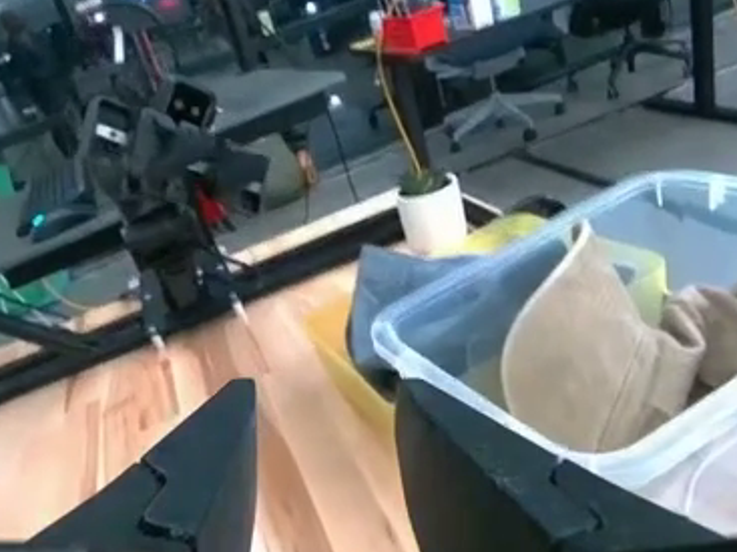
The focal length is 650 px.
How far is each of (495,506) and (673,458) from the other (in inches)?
8.60

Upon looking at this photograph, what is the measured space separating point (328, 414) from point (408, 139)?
2389 mm

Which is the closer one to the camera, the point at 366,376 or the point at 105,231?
the point at 366,376

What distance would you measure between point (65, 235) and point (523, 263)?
3.123 ft

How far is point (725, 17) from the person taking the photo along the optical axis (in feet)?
14.71

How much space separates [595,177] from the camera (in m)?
2.98

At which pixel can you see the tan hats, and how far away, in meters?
(625,354), 0.375 meters

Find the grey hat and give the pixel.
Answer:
(424,280)

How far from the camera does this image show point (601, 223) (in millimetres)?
466

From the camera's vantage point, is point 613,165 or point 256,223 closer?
point 613,165

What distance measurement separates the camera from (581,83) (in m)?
4.23

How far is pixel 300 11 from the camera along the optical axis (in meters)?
3.80

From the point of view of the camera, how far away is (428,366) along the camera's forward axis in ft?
1.13

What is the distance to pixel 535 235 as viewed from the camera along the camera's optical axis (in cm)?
44.5

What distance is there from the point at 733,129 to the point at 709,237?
293.9 cm

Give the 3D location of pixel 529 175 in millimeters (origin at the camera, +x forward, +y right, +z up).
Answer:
(3202, 736, 469)

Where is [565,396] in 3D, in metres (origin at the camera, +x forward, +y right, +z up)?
(0.359, 0.102, -0.064)

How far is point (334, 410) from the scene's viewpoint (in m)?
0.58
